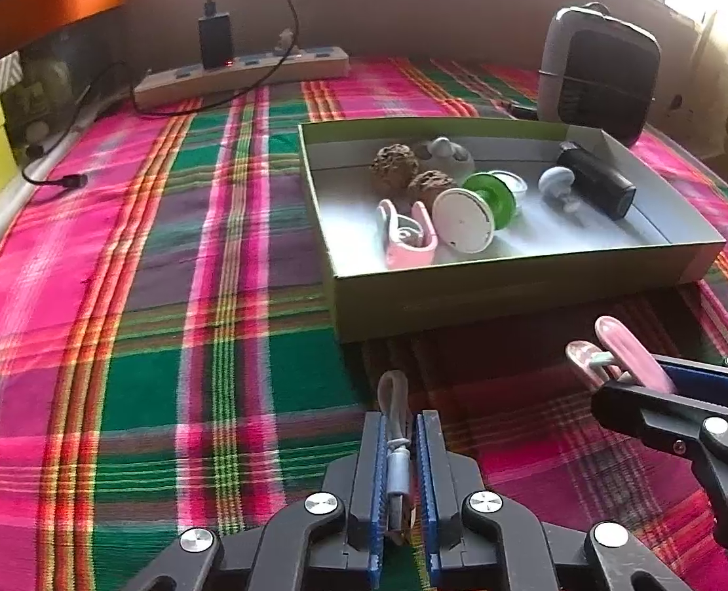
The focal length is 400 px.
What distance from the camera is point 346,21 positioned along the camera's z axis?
49.7cm

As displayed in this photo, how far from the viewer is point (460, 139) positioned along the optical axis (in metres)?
0.259

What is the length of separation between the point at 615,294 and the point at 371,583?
0.598 ft

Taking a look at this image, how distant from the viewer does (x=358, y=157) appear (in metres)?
0.254

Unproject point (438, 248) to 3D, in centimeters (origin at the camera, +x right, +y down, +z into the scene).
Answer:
(3.8, -2.4, 20.1)

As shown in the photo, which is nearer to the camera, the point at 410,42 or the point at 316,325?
the point at 316,325

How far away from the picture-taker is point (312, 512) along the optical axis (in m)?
0.074

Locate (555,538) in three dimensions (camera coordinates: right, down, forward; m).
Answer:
(0.038, 0.048, 0.063)

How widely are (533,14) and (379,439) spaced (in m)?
0.685

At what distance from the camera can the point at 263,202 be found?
23.3 centimetres

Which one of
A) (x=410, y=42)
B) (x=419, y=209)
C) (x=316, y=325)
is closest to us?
(x=316, y=325)

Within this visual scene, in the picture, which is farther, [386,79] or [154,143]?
[386,79]

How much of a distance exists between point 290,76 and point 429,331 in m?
0.379

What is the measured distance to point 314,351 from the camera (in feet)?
0.522

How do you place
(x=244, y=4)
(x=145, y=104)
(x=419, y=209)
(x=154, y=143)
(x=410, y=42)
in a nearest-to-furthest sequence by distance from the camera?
(x=419, y=209) < (x=154, y=143) < (x=145, y=104) < (x=244, y=4) < (x=410, y=42)

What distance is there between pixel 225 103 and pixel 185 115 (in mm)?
43

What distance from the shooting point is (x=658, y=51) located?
25.1 cm

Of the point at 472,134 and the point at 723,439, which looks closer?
the point at 723,439

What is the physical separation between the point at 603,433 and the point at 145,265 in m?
0.232

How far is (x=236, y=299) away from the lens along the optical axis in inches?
7.00

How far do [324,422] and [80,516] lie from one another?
0.339 feet

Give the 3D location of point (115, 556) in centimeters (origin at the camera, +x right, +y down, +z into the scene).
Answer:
(-8.8, 8.6, 9.7)

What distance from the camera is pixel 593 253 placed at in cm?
15.1
